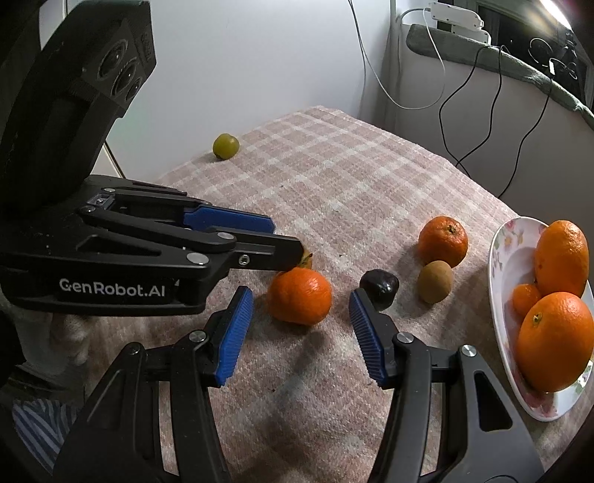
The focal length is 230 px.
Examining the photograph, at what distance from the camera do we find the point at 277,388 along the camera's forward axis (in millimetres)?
108

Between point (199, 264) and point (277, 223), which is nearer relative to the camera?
point (199, 264)

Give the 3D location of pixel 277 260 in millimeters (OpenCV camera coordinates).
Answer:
(-10, 13, 113)

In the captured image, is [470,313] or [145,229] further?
[470,313]

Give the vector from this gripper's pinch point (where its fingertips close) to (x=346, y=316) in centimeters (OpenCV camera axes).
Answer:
(2.9, 1.5, 0.7)

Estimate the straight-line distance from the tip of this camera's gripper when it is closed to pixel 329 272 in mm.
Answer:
38

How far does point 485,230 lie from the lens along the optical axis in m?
0.169

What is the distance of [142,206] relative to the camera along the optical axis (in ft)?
0.356

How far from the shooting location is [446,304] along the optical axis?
5.22 inches

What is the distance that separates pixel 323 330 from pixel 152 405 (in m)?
0.105

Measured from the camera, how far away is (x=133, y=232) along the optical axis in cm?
6.5

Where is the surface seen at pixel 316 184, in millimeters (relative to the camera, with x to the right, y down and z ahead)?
(17, -49, 220)

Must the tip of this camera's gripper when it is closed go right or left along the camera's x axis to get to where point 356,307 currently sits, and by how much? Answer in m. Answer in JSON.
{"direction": "right", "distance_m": 0.027}

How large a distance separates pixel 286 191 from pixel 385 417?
0.654ft

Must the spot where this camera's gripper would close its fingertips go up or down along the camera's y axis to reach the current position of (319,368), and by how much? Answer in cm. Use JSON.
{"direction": "down", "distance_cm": 4.0}

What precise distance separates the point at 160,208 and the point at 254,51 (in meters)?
0.297

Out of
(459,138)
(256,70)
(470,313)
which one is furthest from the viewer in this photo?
(459,138)

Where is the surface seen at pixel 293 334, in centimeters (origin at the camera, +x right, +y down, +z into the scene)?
(-0.3, 6.1, 13.0)

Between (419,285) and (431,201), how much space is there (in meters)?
0.105

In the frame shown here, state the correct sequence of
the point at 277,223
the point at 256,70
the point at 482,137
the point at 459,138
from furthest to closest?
the point at 459,138 > the point at 482,137 > the point at 256,70 > the point at 277,223

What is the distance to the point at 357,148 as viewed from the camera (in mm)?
259

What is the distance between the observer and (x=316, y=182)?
0.222 meters

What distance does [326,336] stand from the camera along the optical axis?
129 mm

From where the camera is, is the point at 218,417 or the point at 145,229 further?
the point at 218,417

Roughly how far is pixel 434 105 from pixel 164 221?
22.25 inches

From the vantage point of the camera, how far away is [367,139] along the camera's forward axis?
274mm

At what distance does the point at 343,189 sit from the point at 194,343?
0.184 metres
